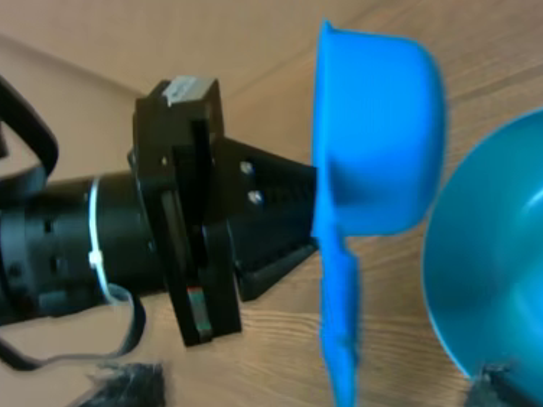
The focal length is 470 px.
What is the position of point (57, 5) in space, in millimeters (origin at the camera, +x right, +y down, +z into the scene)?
(-281, -263, 658)

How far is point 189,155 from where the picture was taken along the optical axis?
18.2cm

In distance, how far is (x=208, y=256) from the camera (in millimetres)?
183

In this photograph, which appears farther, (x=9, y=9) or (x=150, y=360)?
(x=150, y=360)

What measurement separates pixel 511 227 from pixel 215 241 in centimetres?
22.4

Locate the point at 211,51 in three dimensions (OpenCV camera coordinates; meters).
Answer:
(-0.085, -0.223, 0.705)

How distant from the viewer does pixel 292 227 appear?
7.61 inches

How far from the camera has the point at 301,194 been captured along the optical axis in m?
0.200

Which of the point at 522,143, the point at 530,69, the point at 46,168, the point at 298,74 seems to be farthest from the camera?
the point at 298,74

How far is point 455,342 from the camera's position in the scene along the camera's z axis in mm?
269

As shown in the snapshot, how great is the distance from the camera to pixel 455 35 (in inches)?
17.64

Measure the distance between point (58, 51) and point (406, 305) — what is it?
0.661 metres

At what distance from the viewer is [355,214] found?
171 mm

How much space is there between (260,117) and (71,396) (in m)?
0.572

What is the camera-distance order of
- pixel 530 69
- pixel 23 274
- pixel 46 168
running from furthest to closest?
pixel 530 69, pixel 46 168, pixel 23 274

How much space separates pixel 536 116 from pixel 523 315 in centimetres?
13.0

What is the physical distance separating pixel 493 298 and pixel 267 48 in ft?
1.631

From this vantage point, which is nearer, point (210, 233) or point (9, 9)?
point (210, 233)

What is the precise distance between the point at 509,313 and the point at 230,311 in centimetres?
19.9

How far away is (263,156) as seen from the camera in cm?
21.2

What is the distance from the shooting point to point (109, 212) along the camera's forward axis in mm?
185

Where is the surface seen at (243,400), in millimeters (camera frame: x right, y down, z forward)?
(-35, 257, 608)

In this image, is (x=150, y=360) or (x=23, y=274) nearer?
(x=23, y=274)
